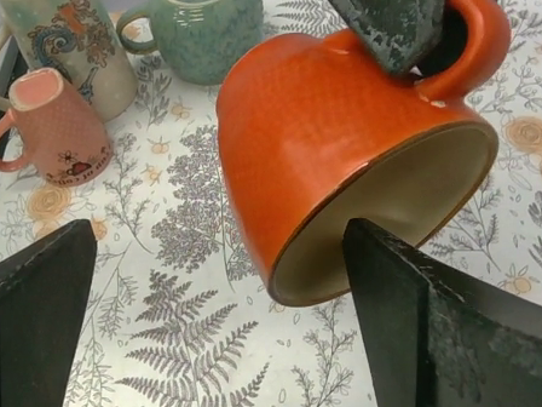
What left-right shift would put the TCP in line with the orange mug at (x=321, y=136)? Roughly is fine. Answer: right 2 centimetres
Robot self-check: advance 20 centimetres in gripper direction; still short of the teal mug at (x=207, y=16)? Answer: yes
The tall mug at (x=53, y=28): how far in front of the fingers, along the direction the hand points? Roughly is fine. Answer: ~27 centimetres
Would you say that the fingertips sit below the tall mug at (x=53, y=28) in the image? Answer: yes
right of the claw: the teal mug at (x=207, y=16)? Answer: no
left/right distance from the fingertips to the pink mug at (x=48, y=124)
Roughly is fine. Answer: left 13 centimetres
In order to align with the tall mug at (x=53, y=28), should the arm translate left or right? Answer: left
